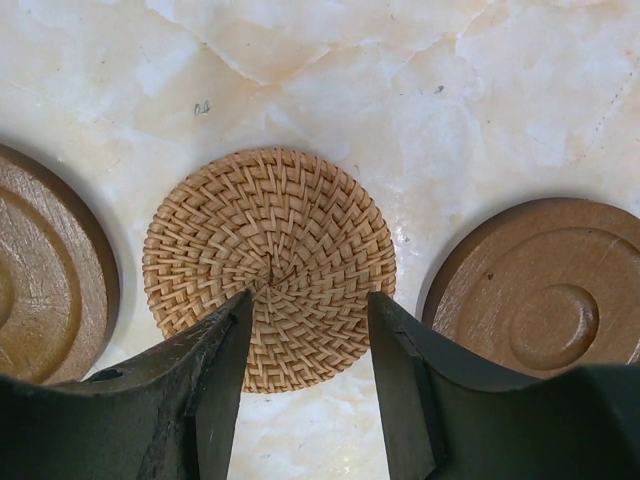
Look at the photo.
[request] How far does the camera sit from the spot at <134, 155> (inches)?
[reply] Approximately 5.5in.
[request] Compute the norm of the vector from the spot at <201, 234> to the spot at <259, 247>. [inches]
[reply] Approximately 0.8in.
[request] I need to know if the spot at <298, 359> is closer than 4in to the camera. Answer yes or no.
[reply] No.
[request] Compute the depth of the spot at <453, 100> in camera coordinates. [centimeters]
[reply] Approximately 14.5cm.
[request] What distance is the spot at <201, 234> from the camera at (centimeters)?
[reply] Approximately 14.3cm.
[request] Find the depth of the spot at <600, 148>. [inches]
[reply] Approximately 6.1in.
